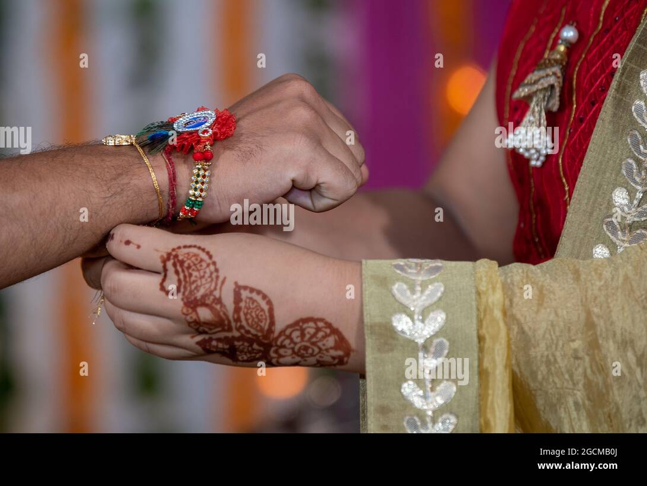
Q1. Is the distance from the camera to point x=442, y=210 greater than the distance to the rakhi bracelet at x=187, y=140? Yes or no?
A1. yes

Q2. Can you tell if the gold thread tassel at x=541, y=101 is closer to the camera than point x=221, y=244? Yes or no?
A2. no

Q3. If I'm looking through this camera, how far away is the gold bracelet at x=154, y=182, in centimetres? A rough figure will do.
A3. 61 cm

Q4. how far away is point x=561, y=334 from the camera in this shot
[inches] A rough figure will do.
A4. 20 in

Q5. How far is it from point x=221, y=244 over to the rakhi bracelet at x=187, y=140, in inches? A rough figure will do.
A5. 4 in

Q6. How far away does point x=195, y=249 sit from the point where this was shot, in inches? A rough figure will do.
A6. 21 in

